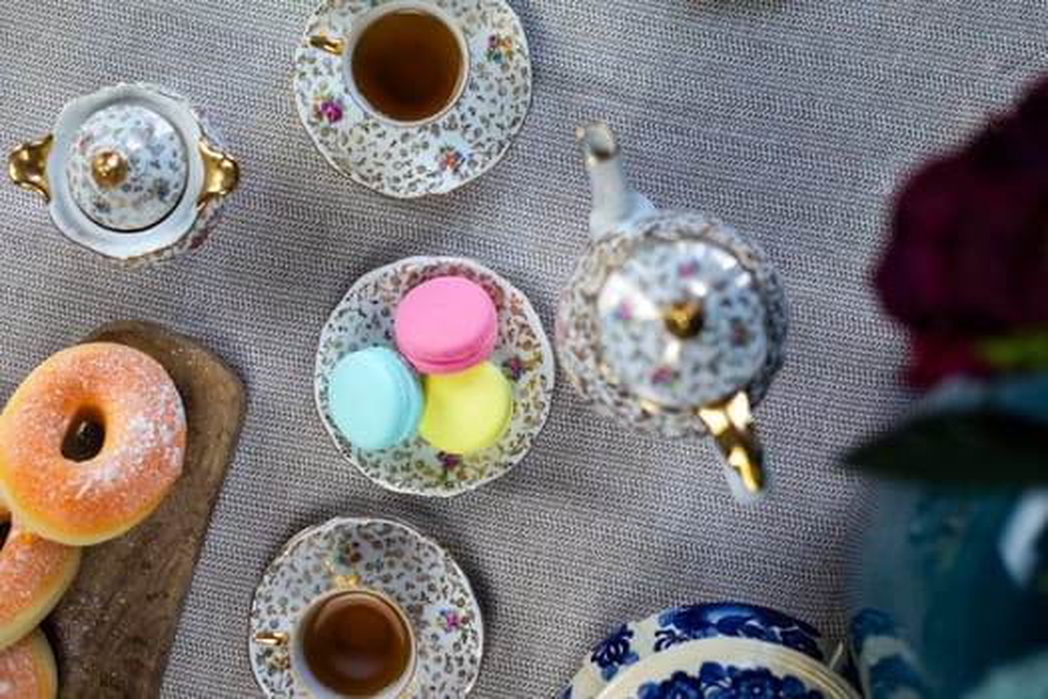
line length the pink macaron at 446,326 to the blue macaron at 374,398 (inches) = 1.9
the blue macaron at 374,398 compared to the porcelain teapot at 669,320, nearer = porcelain teapot
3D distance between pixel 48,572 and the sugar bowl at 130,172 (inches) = 7.7
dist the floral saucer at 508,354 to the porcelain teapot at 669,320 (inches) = 7.4
